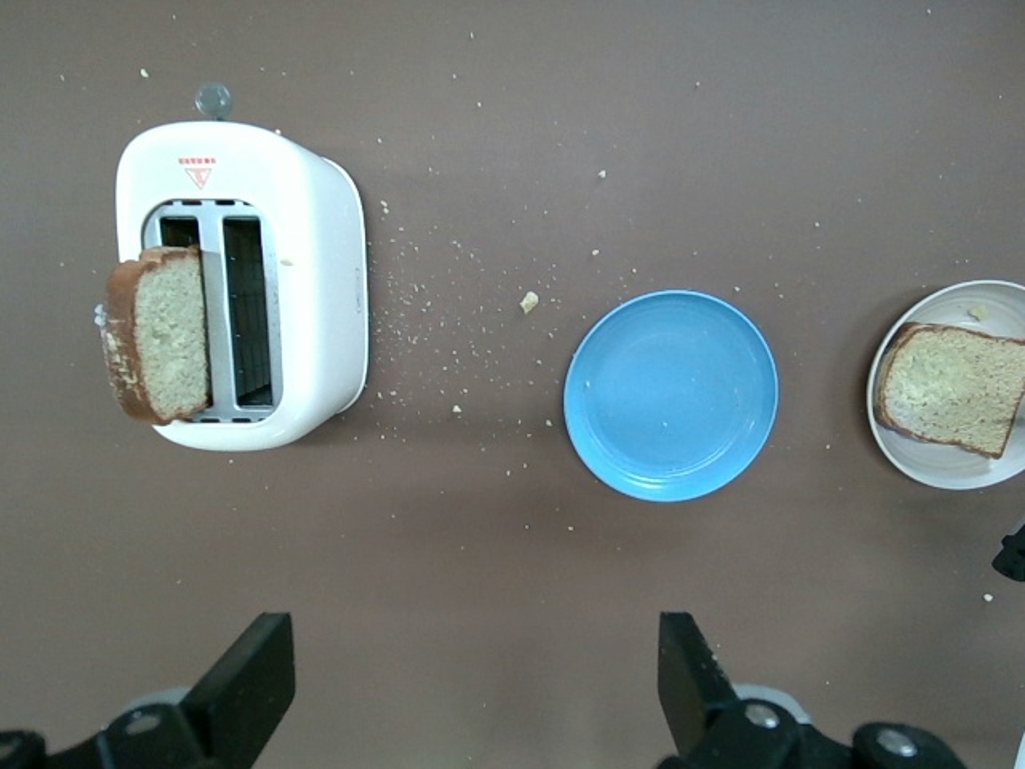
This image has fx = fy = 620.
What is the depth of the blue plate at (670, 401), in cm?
57.6
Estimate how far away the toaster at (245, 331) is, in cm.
41.0
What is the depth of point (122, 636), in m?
0.634
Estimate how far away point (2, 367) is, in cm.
58.3
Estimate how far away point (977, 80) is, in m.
0.546
